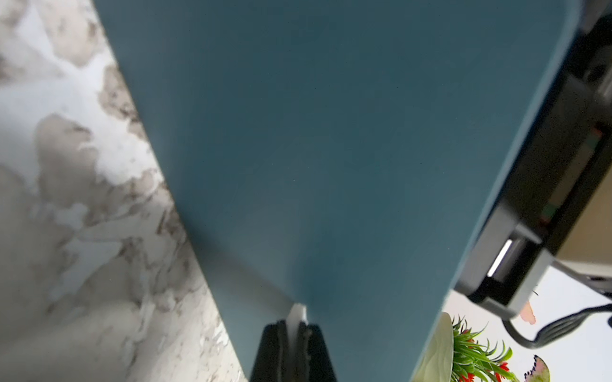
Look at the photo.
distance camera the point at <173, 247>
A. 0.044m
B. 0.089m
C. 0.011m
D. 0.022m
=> B
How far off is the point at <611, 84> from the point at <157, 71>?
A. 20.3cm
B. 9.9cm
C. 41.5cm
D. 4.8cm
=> B
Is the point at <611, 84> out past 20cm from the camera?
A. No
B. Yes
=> A
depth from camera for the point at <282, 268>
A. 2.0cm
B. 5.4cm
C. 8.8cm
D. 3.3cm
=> C
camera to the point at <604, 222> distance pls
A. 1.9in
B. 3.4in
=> B
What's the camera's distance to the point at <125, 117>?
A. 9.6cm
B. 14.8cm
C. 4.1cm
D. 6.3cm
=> D
